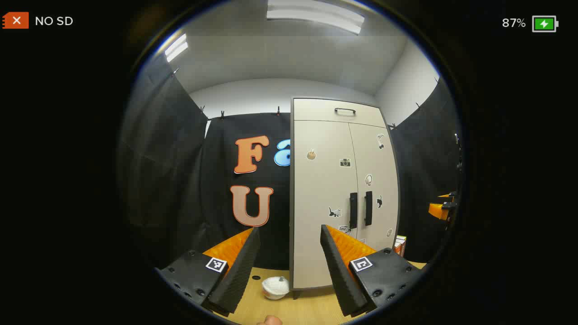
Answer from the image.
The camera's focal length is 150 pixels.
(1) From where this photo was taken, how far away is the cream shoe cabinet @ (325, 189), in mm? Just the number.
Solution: 514
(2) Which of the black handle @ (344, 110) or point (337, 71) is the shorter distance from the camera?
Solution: black handle @ (344, 110)
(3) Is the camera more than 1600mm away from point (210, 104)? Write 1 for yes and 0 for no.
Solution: 1
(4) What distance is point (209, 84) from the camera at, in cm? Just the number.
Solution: 229
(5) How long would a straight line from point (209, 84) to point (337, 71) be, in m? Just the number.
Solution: 2.63
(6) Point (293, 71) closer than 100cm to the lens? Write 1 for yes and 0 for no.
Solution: 0
